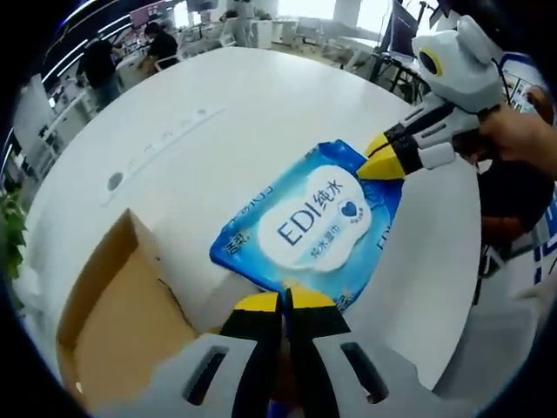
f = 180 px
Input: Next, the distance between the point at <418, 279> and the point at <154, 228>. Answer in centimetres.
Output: Around 33.2 centimetres.
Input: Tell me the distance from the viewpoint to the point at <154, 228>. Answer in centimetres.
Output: About 18.4 centimetres from the camera.
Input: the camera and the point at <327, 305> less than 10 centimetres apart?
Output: Yes.
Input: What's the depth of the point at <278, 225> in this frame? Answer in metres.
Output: It's roughly 0.143 metres from the lens.
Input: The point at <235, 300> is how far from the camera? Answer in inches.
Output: 6.2 inches.
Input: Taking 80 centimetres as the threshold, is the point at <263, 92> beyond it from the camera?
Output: No.
